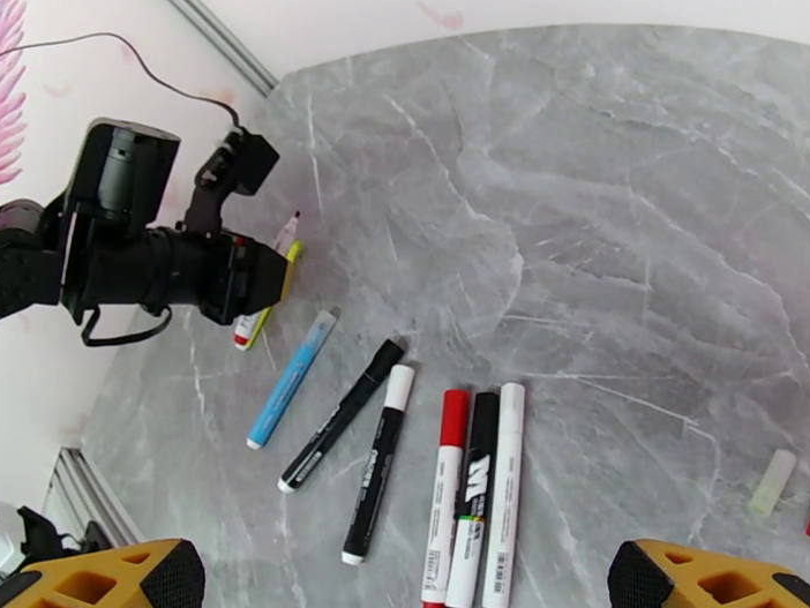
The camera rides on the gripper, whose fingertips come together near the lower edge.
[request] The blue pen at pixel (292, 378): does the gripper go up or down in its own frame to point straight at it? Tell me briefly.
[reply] Go down.
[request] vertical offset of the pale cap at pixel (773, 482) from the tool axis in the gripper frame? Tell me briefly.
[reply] It's 3.1 inches down in the gripper's frame.
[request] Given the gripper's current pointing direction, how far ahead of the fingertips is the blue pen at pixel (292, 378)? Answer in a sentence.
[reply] The approach-axis offset between the TCP and the blue pen at pixel (292, 378) is 11.2 inches.
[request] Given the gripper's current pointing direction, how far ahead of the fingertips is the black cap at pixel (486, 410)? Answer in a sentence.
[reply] The approach-axis offset between the TCP and the black cap at pixel (486, 410) is 7.5 inches.
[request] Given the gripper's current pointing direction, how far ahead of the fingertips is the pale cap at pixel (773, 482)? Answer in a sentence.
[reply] The approach-axis offset between the TCP and the pale cap at pixel (773, 482) is 3.2 inches.
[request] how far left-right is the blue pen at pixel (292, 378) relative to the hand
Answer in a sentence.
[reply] Compared with the fingertips, the blue pen at pixel (292, 378) sits off to the side by 3.8 inches to the left.
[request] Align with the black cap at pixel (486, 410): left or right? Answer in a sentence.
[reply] To bring the tool in line with the black cap at pixel (486, 410), nudge it right.
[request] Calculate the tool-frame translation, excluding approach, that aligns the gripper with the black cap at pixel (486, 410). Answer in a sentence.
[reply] Move the gripper 2.0 inches to the right and 3.8 inches down.
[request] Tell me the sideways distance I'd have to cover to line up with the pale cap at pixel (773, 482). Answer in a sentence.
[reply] The arm's lateral step to align the jaws with the pale cap at pixel (773, 482) is 8.0 inches to the right.
